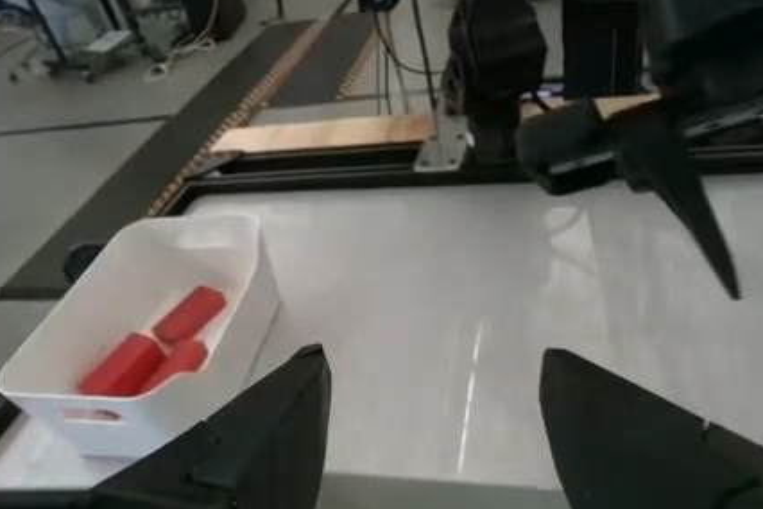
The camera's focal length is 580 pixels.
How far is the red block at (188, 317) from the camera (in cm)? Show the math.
Real size ≈ 6.2 cm
Opposite edges: (165, 341), (215, 291)
Size in the image = √((215 − 165)² + (341 − 291)²) = 71 px
Distance = focal length × real size ÷ size in the image = 580 × 6.2 ÷ 71 = 50.6 cm
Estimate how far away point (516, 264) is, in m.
0.500
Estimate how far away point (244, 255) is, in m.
0.509
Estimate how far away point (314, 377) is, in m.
0.090
